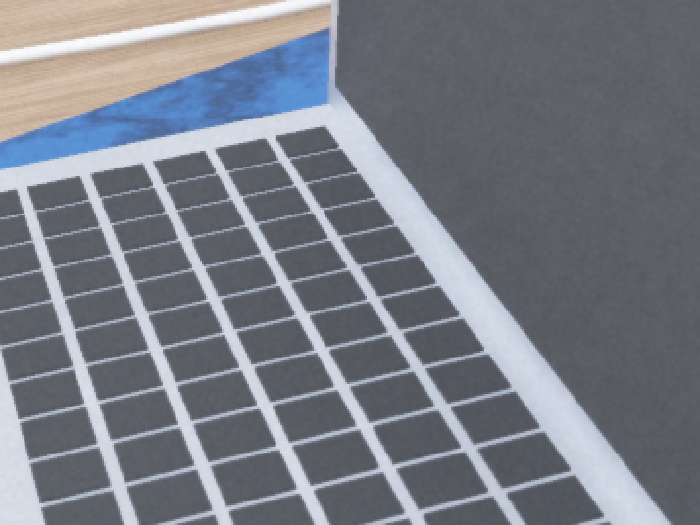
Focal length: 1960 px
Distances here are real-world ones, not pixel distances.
- For the log: distance between the spot at column 236, row 277 and the spot at column 577, row 308?
- 12.2 cm
- depth check: the spot at column 589, row 122 vs the laptop seen at column 351, row 312, which is farther
- The laptop seen at column 351, row 312 is the more distant one.
- Is the spot at column 473, row 449 in front of the spot at column 218, row 44, as seen from the camera? (Y/N)
- Y
- From the laptop seen at column 351, row 312, how far is the spot at column 693, row 398?
- Around 13.9 cm.
- For my depth test, please say which of the spot at column 236, row 277 and the spot at column 693, row 398 is the farther object.
- I'd go with the spot at column 236, row 277.
- The spot at column 589, row 122 to the spot at column 218, row 44, how far?
- About 31.8 cm, straight-line.
